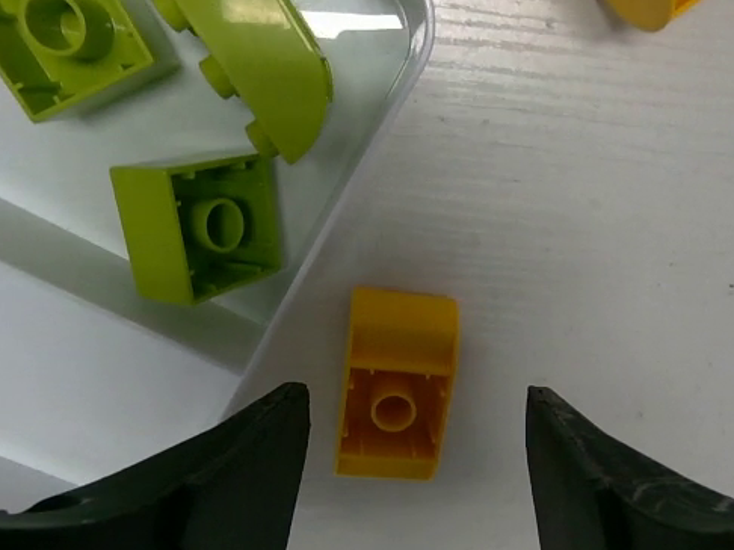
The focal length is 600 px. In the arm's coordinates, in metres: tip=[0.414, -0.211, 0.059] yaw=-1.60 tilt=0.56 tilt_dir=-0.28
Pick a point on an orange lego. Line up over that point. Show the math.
Orange lego: pixel (405, 334)
Going straight down, the gripper lands at: (406, 366)
Offset right in the picture ~ 0.001 m
Offset up in the picture ~ 0.008 m
Picture right, in the arm's axes = (cos(yaw), sin(yaw)) = (cos(-1.60), sin(-1.60)) = (-0.029, -1.000)
Picture up, in the arm's axes = (-sin(yaw), cos(yaw)) = (1.000, -0.029)
Move = offset right * picture right + offset up * picture up = 0.001 * (-0.029, -1.000) + 0.008 * (1.000, -0.029) = (0.008, -0.001) m
Goal = tip + move = (0.414, -0.211) + (0.008, -0.001) = (0.422, -0.212) m
Distance to move = sqrt(0.008**2 + (-0.001)**2) = 0.008 m
Lined up to begin with (within 0.02 m)? 0.008 < 0.02, so yes
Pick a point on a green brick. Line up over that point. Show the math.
Green brick: pixel (200, 221)
Going straight down, the gripper lands at: (406, 366)
Offset right in the picture ~ -0.049 m
Offset up in the picture ~ 0.044 m
Picture right, in the arm's axes = (cos(yaw), sin(yaw)) = (cos(-1.60), sin(-1.60)) = (-0.029, -1.000)
Picture up, in the arm's axes = (-sin(yaw), cos(yaw)) = (1.000, -0.029)
Move = offset right * picture right + offset up * picture up = -0.049 * (-0.029, -1.000) + 0.044 * (1.000, -0.029) = (0.045, 0.048) m
Goal = tip + move = (0.414, -0.211) + (0.045, 0.048) = (0.459, -0.163) m
Distance to move = sqrt(0.045**2 + 0.048**2) = 0.066 m
Lined up to begin with (within 0.02 m)? 0.066 >= 0.02, so no
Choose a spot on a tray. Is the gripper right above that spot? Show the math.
Tray: pixel (89, 378)
Going straight down, the gripper lands at: (406, 366)
Offset right in the picture ~ -0.095 m
Offset up in the picture ~ -0.008 m
Picture right, in the arm's axes = (cos(yaw), sin(yaw)) = (cos(-1.60), sin(-1.60)) = (-0.029, -1.000)
Picture up, in the arm's axes = (-sin(yaw), cos(yaw)) = (1.000, -0.029)
Move = offset right * picture right + offset up * picture up = -0.095 * (-0.029, -1.000) + (-0.008) * (1.000, -0.029) = (-0.005, 0.095) m
Goal = tip + move = (0.414, -0.211) + (-0.005, 0.095) = (0.409, -0.116) m
Distance to move = sqrt((-0.005)**2 + 0.095**2) = 0.095 m
Lined up (within 0.02 m)? 0.095 >= 0.02, so no
